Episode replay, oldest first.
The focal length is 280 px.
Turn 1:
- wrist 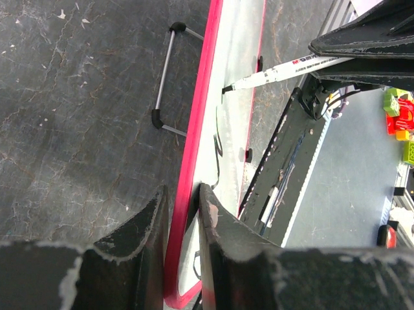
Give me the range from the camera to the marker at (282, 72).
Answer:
Looks like 18 cm.
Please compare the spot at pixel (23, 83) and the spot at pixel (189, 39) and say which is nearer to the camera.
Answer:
The spot at pixel (23, 83) is closer to the camera.
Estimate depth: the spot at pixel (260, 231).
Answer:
It's 47 cm away.
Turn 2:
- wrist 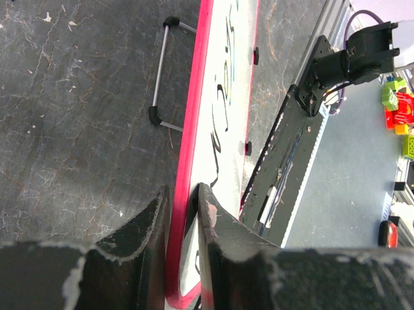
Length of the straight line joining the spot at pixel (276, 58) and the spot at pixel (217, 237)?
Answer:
It comes to 52 cm.
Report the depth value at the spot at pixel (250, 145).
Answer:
46 cm, roughly.
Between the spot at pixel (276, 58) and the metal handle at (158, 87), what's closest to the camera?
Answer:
It looks like the metal handle at (158, 87) is nearer.
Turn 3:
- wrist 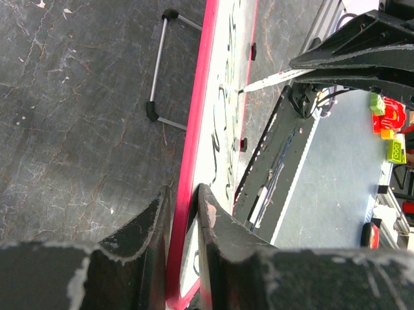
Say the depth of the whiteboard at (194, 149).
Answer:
Around 12 cm.
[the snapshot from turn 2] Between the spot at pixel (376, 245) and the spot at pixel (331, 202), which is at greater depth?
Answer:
the spot at pixel (376, 245)
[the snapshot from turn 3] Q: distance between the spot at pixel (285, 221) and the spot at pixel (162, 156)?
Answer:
Looks like 30 cm.
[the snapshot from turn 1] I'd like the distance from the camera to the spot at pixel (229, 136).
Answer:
Around 21 cm.
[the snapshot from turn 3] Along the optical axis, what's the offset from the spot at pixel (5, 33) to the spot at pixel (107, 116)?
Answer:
The gap is 6 cm.
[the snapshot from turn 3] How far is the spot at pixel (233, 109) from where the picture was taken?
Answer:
It's roughly 25 cm from the lens.
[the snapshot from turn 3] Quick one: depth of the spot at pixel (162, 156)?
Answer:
36 cm or so.
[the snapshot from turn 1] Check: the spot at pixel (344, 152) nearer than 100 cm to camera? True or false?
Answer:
true
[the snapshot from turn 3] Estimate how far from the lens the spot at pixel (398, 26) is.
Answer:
Somewhere near 25 cm.
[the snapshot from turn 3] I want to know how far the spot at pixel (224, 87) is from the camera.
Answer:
Approximately 18 cm.
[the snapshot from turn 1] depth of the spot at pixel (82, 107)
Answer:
Its depth is about 30 cm.
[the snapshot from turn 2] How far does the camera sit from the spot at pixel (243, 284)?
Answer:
Close to 4 cm.
